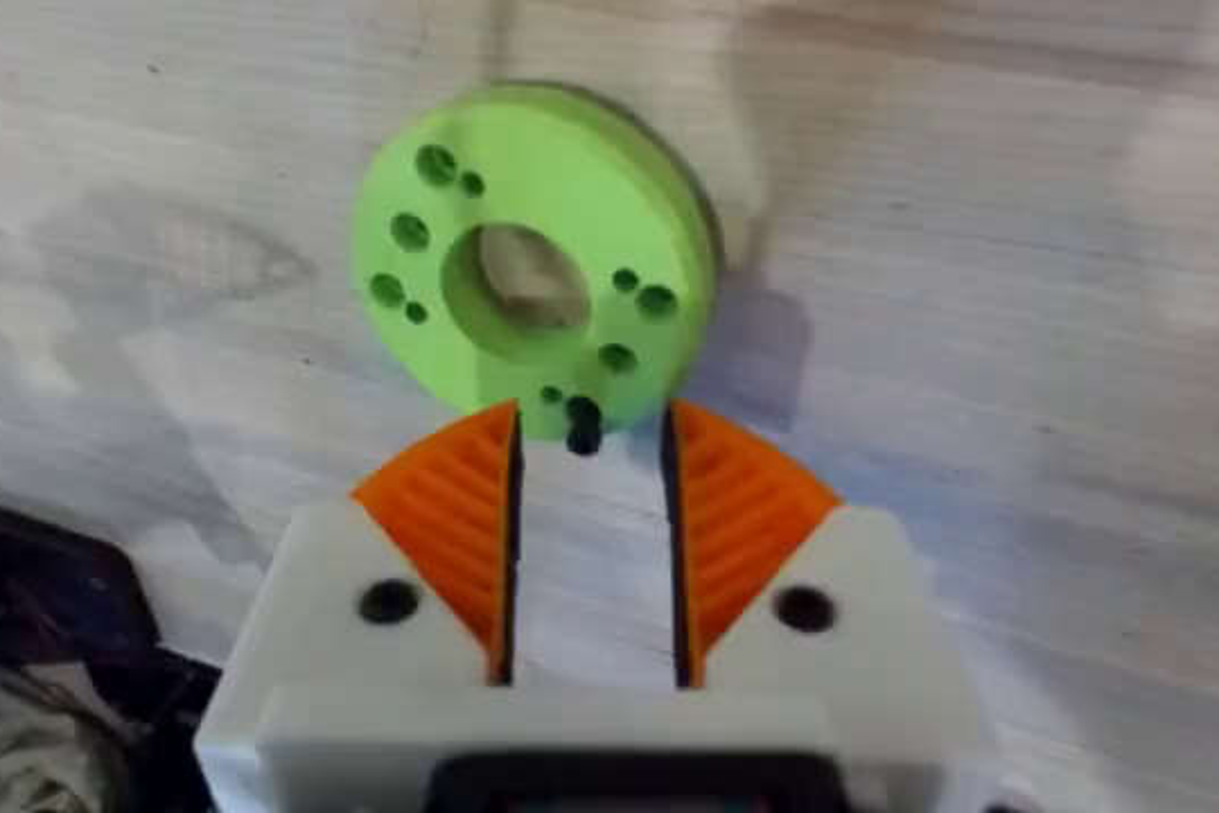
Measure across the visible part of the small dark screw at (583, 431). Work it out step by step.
Actual size ≈ 1.4 cm
Opposite edges: (582, 398), (585, 454)
Size in the image = √((585 - 582)² + (454 - 398)²) = 56 px
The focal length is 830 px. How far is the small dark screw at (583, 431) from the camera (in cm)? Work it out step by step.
Depth = focal length · actual size / size in the image = 830 · 1.4 / 56 = 20.8 cm
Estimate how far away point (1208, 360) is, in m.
0.176
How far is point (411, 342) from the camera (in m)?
0.215
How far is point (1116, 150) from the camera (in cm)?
16.0
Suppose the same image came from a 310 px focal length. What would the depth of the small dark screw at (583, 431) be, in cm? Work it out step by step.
Depth = focal length · actual size / size in the image = 310 · 1.4 / 56 = 7.8 cm
